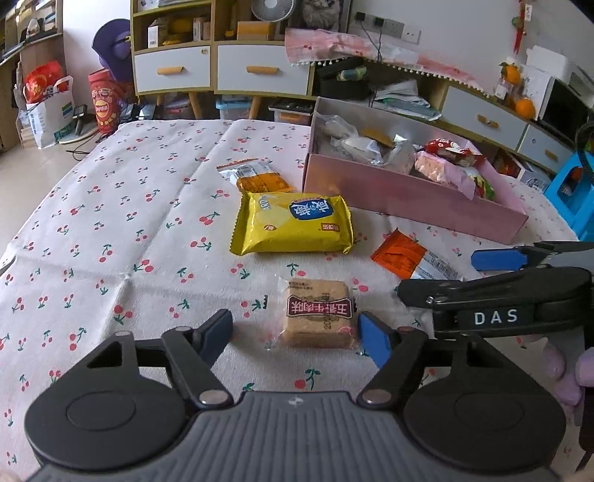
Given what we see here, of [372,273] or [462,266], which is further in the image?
[462,266]

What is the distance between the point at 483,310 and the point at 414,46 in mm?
1363

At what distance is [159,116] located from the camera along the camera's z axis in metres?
1.026

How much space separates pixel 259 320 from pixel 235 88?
1058 mm

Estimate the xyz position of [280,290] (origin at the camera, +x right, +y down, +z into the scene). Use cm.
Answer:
(-0.8, 2.3, 16.1)

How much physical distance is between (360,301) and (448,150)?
0.195 m

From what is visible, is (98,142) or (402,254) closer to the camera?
(402,254)

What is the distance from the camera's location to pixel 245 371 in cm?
13.8

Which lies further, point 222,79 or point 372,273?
point 222,79

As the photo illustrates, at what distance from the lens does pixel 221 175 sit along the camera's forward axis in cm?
26.5

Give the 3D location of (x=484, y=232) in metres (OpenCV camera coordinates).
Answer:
(0.202, -0.021, 0.242)

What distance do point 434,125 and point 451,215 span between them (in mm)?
966

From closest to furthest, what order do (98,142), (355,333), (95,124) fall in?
(355,333)
(98,142)
(95,124)

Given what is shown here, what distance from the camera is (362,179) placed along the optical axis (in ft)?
0.736

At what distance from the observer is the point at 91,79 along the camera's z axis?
87.4cm

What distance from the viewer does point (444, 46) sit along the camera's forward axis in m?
0.882

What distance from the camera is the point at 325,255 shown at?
0.202 metres

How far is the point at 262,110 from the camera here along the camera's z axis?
3.553 feet

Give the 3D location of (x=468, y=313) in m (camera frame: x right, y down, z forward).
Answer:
(0.083, 0.029, 0.110)

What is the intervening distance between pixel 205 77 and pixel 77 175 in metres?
0.887

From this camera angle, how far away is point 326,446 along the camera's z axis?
45 millimetres

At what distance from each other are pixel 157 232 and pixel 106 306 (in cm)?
7.6

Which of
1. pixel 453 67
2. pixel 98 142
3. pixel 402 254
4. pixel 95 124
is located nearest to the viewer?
pixel 402 254
